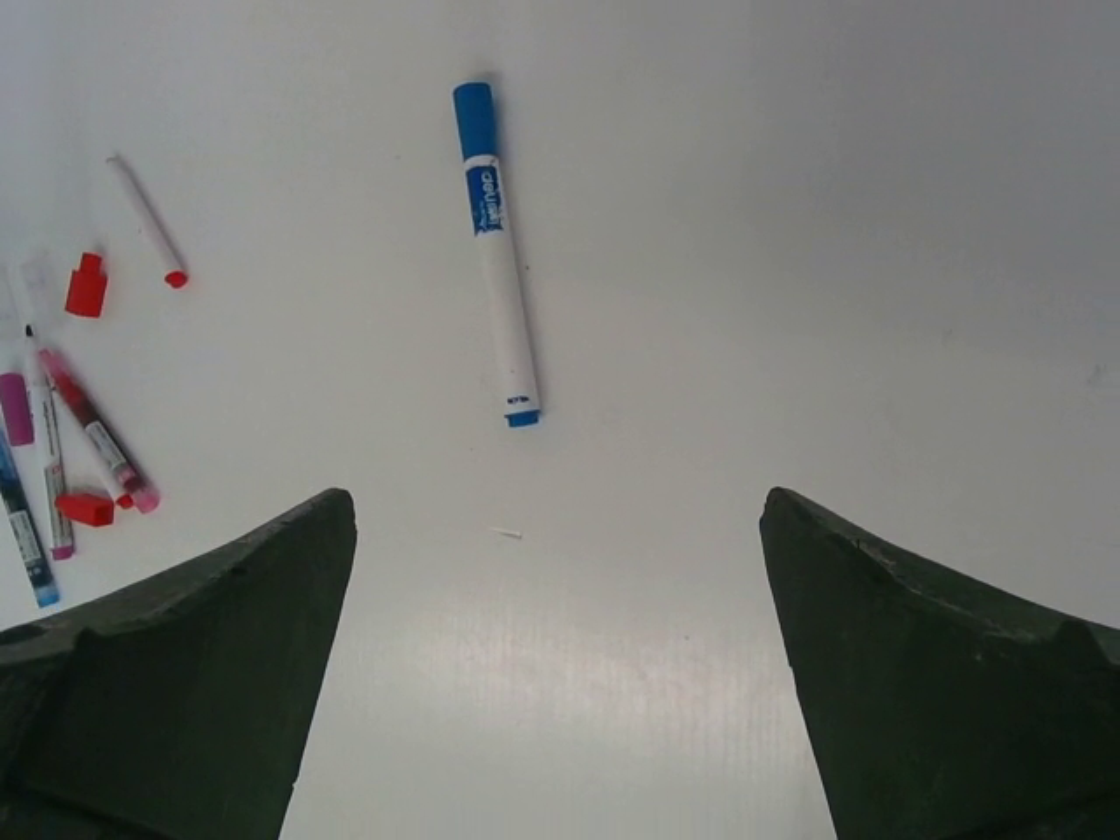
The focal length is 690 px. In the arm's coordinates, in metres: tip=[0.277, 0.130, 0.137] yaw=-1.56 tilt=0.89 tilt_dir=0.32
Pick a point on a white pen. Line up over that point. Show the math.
White pen: at (41, 398)
Where the gripper would land: (672, 444)
Offset right in the picture ≈ -0.362 m
Offset up in the picture ≈ 0.014 m
Picture right, in the arm's axes = (cos(yaw), sin(yaw)) = (cos(-1.56), sin(-1.56)) = (0.011, -1.000)
Picture up, in the arm's axes = (-sin(yaw), cos(yaw)) = (1.000, 0.011)
Move = offset right × picture right + offset up × picture up = -0.362 × (0.011, -1.000) + 0.014 × (1.000, 0.011) = (0.010, 0.362) m
Target = tip + move = (0.277, 0.130) + (0.010, 0.362) = (0.287, 0.492) m
Distance to move = √(0.010² + 0.362²) = 0.362 m
Lined up already (within 0.02 m)? 0.362 ≥ 0.02, so no
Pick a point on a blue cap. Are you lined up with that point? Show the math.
Blue cap: at (473, 97)
Where the gripper would land: (672, 444)
Offset right in the picture ≈ -0.082 m
Offset up in the picture ≈ 0.143 m
Picture right, in the arm's axes = (cos(yaw), sin(yaw)) = (cos(-1.56), sin(-1.56)) = (0.011, -1.000)
Picture up, in the arm's axes = (-sin(yaw), cos(yaw)) = (1.000, 0.011)
Move = offset right × picture right + offset up × picture up = -0.082 × (0.011, -1.000) + 0.143 × (1.000, 0.011) = (0.142, 0.084) m
Target = tip + move = (0.277, 0.130) + (0.142, 0.084) = (0.419, 0.214) m
Distance to move = √(0.142² + 0.084²) = 0.165 m
Lined up (within 0.02 m)? 0.165 ≥ 0.02, so no
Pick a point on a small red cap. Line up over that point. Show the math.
Small red cap: at (88, 280)
Where the gripper would land: (672, 444)
Offset right in the picture ≈ -0.317 m
Offset up in the picture ≈ 0.078 m
Picture right, in the arm's axes = (cos(yaw), sin(yaw)) = (cos(-1.56), sin(-1.56)) = (0.011, -1.000)
Picture up, in the arm's axes = (-sin(yaw), cos(yaw)) = (1.000, 0.011)
Move = offset right × picture right + offset up × picture up = -0.317 × (0.011, -1.000) + 0.078 × (1.000, 0.011) = (0.075, 0.318) m
Target = tip + move = (0.277, 0.130) + (0.075, 0.318) = (0.352, 0.448) m
Distance to move = √(0.075² + 0.318²) = 0.327 m
Lined up already (within 0.02 m)? 0.327 ≥ 0.02, so no
